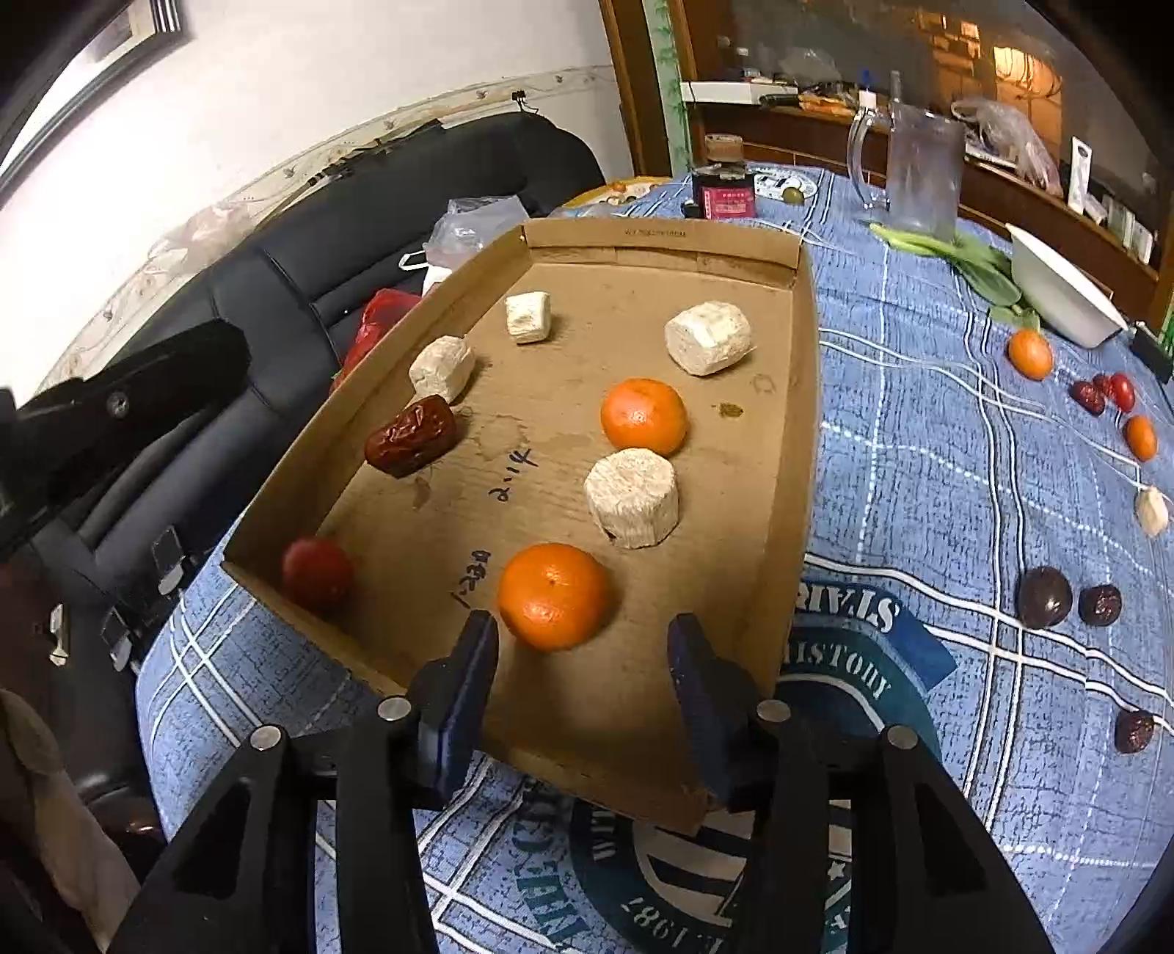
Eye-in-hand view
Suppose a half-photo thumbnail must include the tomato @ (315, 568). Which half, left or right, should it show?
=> left
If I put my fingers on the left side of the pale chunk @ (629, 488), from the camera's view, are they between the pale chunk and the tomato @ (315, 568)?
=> yes
